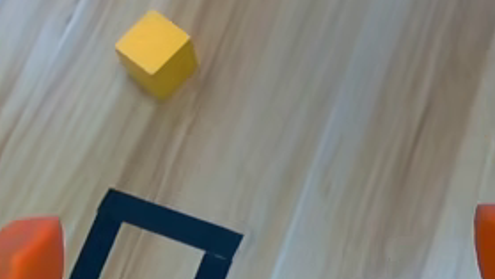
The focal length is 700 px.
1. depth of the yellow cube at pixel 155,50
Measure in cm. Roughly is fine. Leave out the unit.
48
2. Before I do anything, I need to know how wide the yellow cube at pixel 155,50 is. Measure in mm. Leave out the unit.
52
